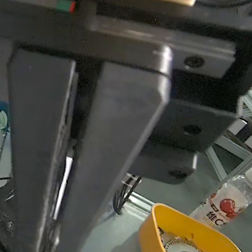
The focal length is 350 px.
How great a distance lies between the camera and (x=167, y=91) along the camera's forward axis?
10.6 cm

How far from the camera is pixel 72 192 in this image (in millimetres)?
97

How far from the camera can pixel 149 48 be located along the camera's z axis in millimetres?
111

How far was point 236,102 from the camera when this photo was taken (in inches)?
5.20

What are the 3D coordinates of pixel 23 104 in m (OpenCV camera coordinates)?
(-0.030, -0.006, 0.098)

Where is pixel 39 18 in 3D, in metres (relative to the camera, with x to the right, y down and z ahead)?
(-0.027, -0.031, 0.107)

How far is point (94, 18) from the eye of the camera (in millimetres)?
111

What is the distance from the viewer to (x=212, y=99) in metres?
0.13

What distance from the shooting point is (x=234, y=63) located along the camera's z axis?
0.13 meters

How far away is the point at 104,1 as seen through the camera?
113 millimetres

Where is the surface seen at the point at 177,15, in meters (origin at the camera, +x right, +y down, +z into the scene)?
(0.013, -0.031, 0.116)

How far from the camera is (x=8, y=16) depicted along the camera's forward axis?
4.14 inches
